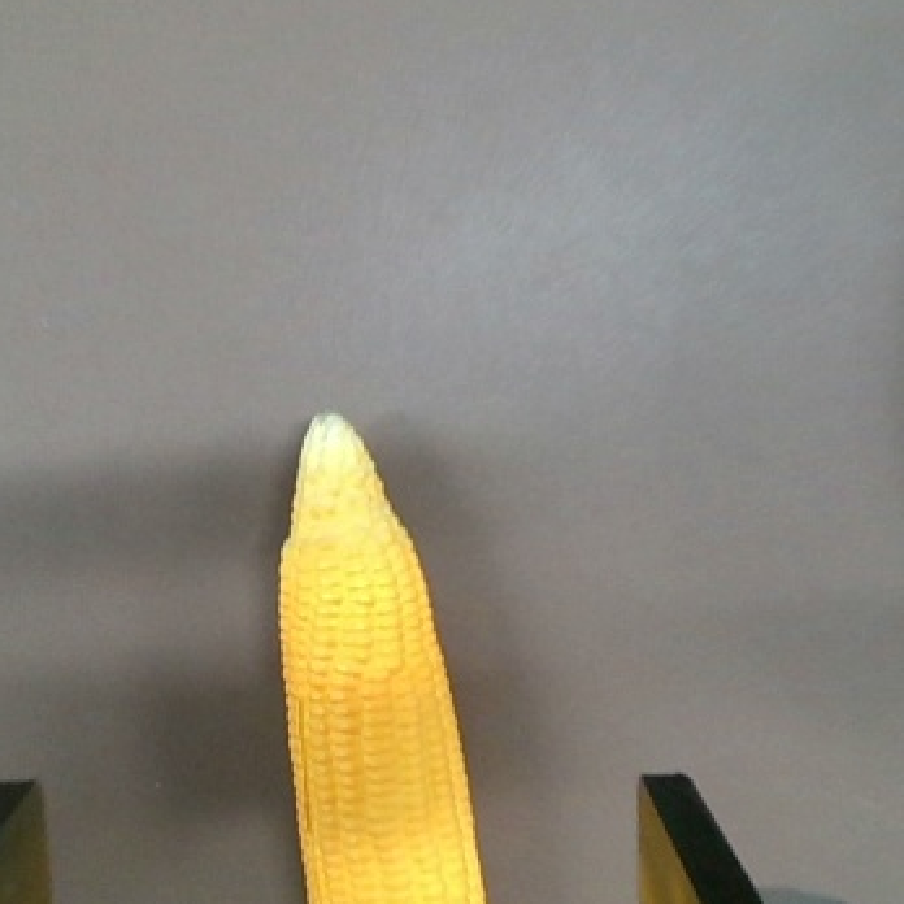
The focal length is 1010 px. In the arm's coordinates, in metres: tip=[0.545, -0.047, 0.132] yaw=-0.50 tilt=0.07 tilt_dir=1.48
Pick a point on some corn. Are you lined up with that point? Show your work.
Corn: at (385, 788)
Going straight down, the gripper lands at: (375, 642)
Error right in the image ~ 0.001 m
Error up in the image ~ -0.038 m
Image right, in the arm's axes = (cos(yaw), sin(yaw)) = (cos(-0.50), sin(-0.50)) = (0.878, -0.479)
Image up, in the arm's axes = (-sin(yaw), cos(yaw)) = (0.479, 0.878)
Move = error right * image right + error up * image up = 0.001 * (0.878, -0.479) + (-0.038) * (0.479, 0.878) = (-0.017, -0.034) m
New position = tip + move = (0.545, -0.047) + (-0.017, -0.034) = (0.528, -0.081) m
Length of the move = sqrt((-0.017)**2 + (-0.034)**2) = 0.038 m
Lined up (within 0.02 m)? 0.038 >= 0.02, so no
